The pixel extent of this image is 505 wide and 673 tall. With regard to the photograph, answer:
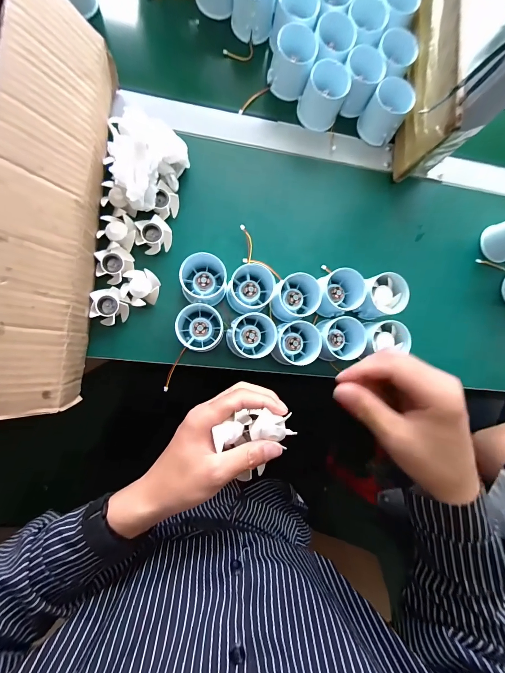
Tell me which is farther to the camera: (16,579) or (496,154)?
(496,154)

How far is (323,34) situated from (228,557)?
28.36 inches

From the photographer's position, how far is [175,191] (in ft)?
1.180

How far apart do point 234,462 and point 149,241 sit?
267 millimetres

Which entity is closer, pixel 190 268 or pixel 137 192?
pixel 137 192

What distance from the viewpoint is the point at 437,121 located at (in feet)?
1.112

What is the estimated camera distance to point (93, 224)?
0.325 m

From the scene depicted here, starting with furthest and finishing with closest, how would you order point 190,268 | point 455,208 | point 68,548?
1. point 455,208
2. point 190,268
3. point 68,548

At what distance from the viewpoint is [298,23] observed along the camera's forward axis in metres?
0.361

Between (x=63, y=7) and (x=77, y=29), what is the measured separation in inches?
0.59

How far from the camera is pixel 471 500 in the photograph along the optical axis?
231 mm

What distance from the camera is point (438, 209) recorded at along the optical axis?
1.411 feet

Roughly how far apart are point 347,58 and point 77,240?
1.311 ft

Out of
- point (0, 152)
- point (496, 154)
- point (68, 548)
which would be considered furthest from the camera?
point (496, 154)

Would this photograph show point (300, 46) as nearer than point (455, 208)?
Yes

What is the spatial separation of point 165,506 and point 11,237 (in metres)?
0.263

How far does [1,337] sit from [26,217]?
4.15 inches

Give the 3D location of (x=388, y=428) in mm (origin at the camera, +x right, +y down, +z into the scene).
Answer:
(111, 75, 236)

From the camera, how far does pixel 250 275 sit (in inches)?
14.43

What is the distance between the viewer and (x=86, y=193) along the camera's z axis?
300 millimetres

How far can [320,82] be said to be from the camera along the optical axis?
14.73 inches

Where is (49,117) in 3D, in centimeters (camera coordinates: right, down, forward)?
(-18.8, -20.2, 26.6)

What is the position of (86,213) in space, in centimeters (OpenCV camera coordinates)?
(-17.4, -13.0, 30.3)
